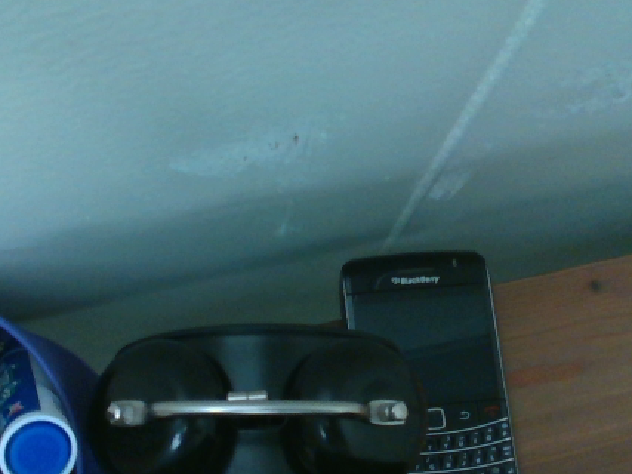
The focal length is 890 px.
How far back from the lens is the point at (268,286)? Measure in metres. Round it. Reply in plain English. Relative to the camera, the point at (268,286) sits at a depth of 0.41 metres.
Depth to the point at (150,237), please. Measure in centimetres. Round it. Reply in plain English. The camera is separated from the point at (150,237) by 29 centimetres.
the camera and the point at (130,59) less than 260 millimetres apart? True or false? True
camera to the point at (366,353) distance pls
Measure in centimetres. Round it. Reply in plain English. In camera coordinates, the point at (366,353) has a depth of 25 centimetres.
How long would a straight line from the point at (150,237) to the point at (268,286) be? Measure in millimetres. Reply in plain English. In the real scene, the point at (150,237) and the point at (268,286) are separated by 123 millimetres, point to point.
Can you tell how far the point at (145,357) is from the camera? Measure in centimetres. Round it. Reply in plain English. The distance from the camera to the point at (145,357) is 25 centimetres.
